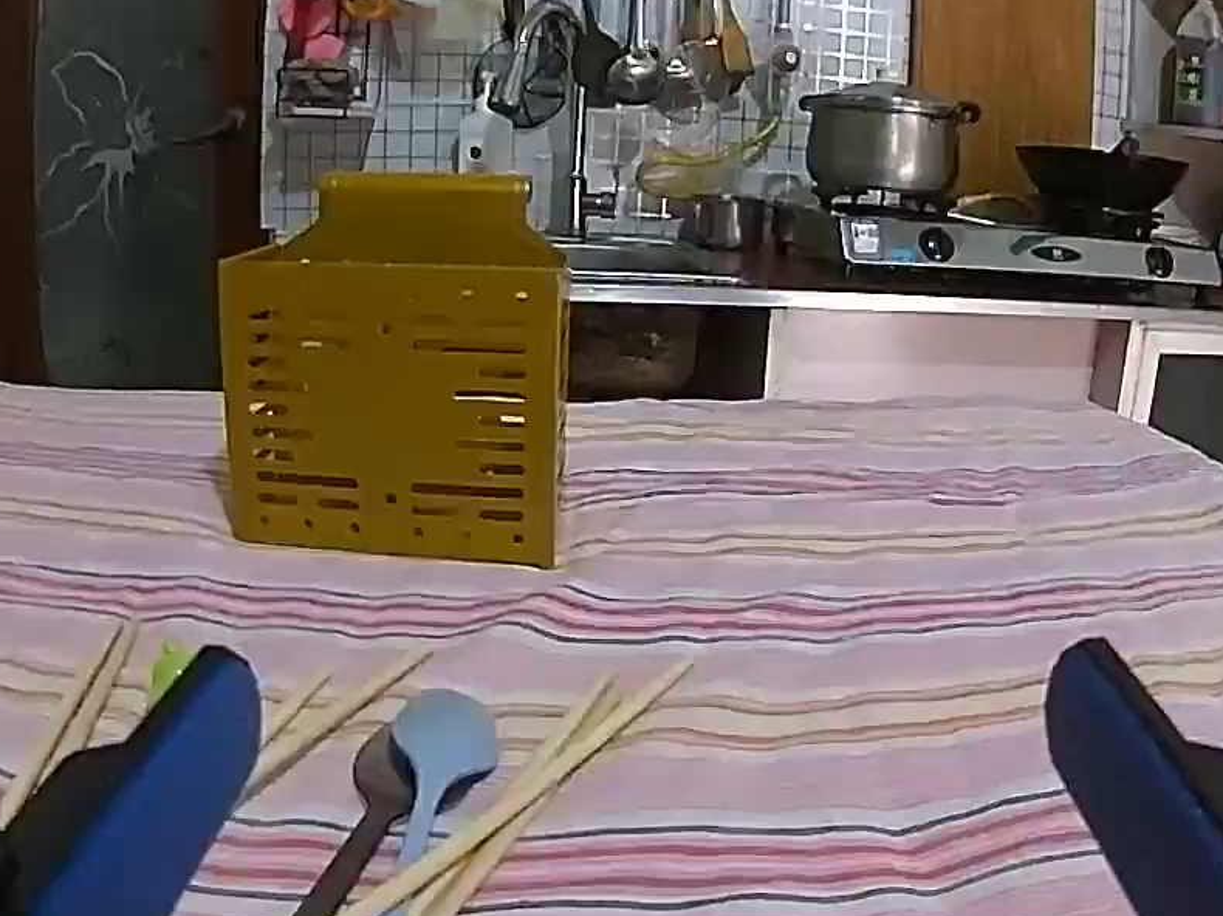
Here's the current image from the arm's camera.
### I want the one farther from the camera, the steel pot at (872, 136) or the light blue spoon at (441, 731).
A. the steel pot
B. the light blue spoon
A

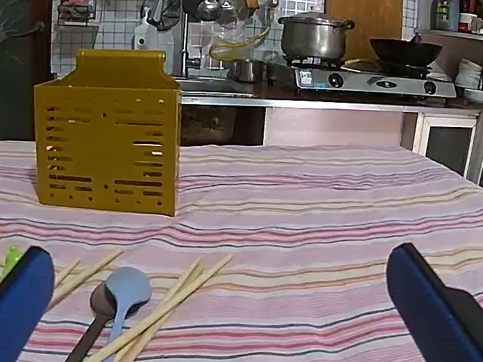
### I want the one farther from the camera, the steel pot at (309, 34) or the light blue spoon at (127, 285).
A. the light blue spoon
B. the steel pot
B

